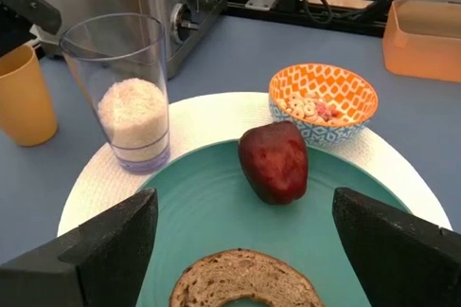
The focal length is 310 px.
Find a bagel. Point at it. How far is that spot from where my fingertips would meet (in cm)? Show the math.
Where the fingertips would meet: pixel (243, 206), depth ≈ 11.0 cm
Bagel: pixel (246, 286), depth ≈ 22.5 cm
Ahead = object depth - fingertip depth = 22.5 - 11.0 = 11.5 cm
Right of the fingertips ≈ 1.3 cm
Down from the fingertips ≈ 7.9 cm
Straight-line distance = sqrt(ahead^2 + right^2 + down^2) = sqrt(11.5^2 + 1.3^2 + 7.9^2) = 14.0 cm
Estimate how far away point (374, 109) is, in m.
0.33
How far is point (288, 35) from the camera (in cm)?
58.9
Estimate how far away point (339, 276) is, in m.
0.25
